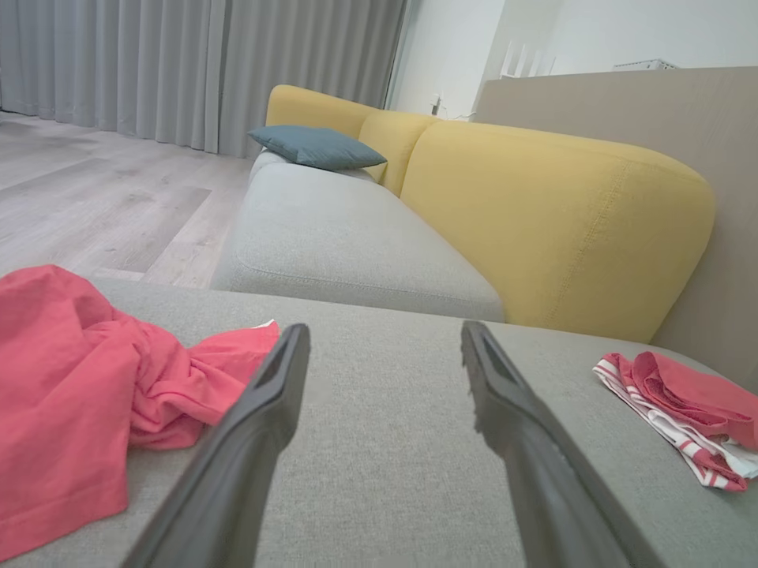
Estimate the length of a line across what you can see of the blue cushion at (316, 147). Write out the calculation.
Real size ≈ 61.4 cm
Endpoints: (253, 138), (384, 157)
Size in the image = √((384 − 253)² + (157 − 138)²) = 132 px
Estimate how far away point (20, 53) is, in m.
2.772
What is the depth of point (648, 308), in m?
0.766
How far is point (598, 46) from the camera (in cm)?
143.9
